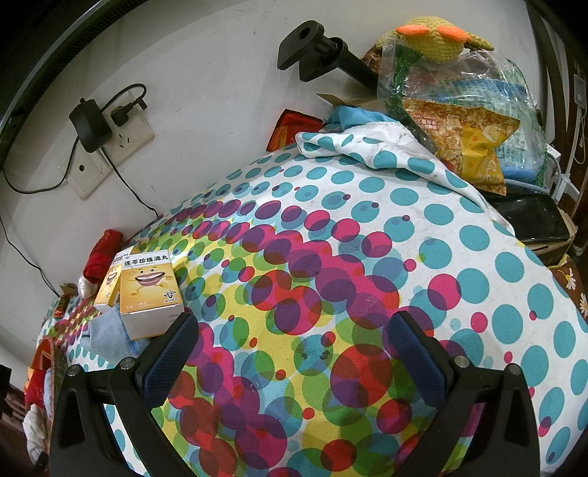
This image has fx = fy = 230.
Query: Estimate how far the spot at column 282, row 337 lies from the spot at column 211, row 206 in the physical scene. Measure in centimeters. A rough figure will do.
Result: 21 cm.
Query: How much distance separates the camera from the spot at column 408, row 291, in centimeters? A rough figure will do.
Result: 12 cm.
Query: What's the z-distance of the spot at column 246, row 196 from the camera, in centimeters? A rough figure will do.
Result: 26 cm.
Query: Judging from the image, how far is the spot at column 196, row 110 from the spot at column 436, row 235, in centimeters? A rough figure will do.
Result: 32 cm.
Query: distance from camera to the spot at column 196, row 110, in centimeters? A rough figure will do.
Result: 25 cm.
